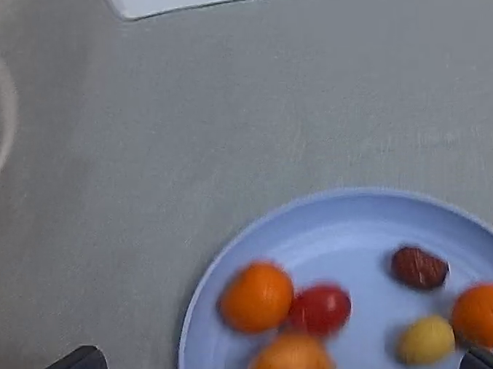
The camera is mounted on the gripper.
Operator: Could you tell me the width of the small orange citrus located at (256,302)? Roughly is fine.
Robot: 0.04 meters
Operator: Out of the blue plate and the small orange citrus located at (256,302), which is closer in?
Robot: the small orange citrus
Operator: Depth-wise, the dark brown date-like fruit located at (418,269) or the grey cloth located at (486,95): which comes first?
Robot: the dark brown date-like fruit
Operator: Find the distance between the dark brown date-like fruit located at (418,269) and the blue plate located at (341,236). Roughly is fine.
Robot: 0.05 meters
